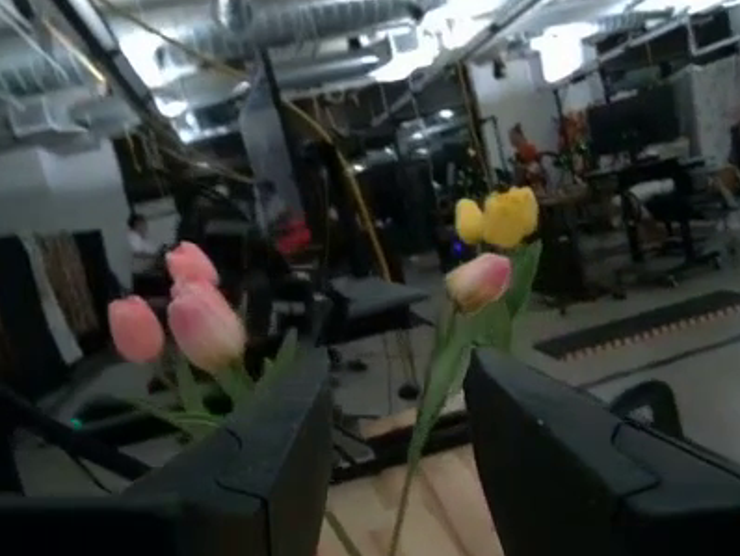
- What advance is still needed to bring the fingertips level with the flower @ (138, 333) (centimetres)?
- 27.9cm
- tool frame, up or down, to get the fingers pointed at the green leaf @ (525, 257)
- down
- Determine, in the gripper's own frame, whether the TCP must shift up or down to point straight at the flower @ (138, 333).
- down
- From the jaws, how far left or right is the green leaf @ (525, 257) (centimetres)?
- 14.2cm right
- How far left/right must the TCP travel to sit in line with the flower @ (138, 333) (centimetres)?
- 15.7cm left
